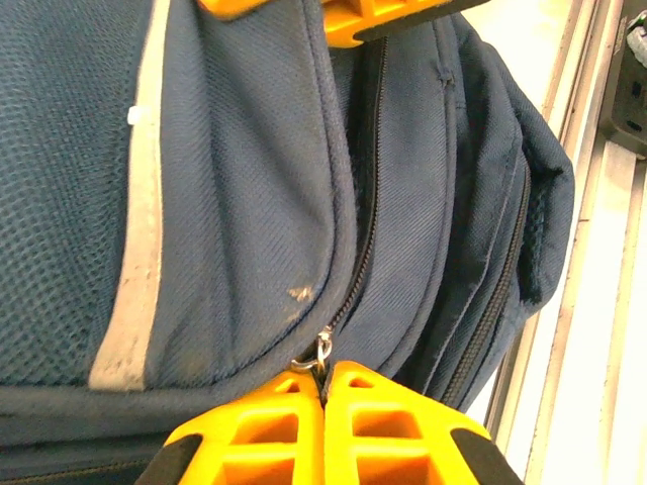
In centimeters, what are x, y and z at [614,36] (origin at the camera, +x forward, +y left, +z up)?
(28.7, -21.5, 15.0)

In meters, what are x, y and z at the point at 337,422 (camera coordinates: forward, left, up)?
(0.065, -0.003, -0.030)

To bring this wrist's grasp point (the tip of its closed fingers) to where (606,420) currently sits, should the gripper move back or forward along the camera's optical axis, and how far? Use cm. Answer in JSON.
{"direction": "forward", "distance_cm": 9.3}

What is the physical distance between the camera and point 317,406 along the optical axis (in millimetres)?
71

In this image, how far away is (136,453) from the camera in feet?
0.276

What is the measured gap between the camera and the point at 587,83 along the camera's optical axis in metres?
0.272

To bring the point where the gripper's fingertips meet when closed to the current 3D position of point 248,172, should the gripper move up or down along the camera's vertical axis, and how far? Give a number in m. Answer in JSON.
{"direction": "up", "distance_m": 0.050}

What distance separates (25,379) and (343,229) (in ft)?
0.206

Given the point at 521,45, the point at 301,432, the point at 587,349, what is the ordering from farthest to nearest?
the point at 521,45, the point at 587,349, the point at 301,432

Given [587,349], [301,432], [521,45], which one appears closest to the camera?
[301,432]

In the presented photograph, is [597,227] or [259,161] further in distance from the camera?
[597,227]

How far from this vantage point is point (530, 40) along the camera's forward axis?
282 millimetres

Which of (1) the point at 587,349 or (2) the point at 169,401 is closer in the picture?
(2) the point at 169,401

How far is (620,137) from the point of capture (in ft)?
0.823

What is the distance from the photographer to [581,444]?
18.0 cm

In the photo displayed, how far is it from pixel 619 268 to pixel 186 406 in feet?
0.799

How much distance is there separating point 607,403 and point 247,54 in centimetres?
22.1

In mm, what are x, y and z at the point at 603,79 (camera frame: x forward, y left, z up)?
(273, -197, 114)

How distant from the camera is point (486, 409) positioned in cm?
18.0

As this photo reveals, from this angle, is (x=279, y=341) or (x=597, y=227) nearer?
(x=279, y=341)

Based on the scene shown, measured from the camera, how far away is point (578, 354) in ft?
0.646

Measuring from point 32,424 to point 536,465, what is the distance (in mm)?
192

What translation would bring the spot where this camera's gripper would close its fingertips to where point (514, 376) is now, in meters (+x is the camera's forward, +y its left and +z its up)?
(0.094, -0.090, -0.029)

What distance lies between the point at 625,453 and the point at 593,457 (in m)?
0.016

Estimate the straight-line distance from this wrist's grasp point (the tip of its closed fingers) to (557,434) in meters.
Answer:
0.148

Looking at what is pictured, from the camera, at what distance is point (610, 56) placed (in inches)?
11.04
